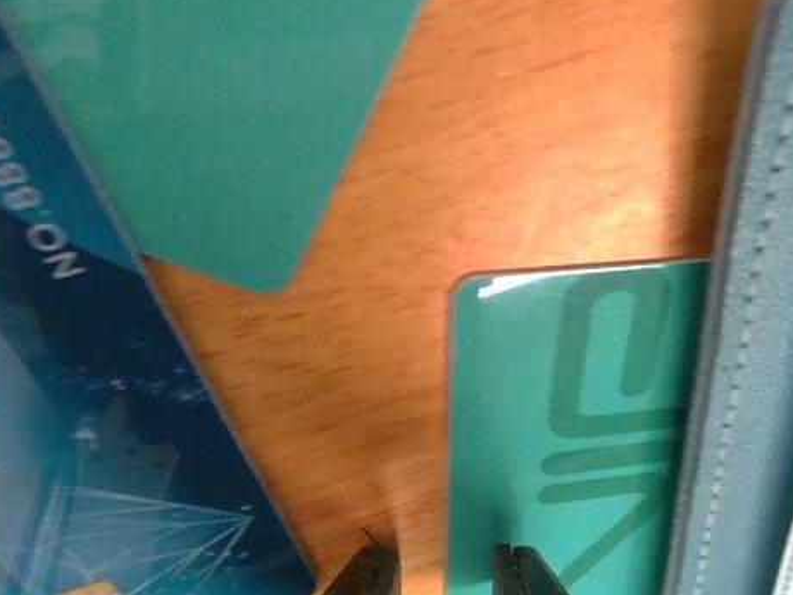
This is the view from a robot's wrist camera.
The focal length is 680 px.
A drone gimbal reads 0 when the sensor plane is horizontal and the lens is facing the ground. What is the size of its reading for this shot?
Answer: ~29°
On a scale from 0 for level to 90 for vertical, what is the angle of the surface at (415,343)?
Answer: ~0°
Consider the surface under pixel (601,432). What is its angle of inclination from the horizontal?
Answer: ~0°
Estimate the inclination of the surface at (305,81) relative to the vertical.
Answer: ~90°
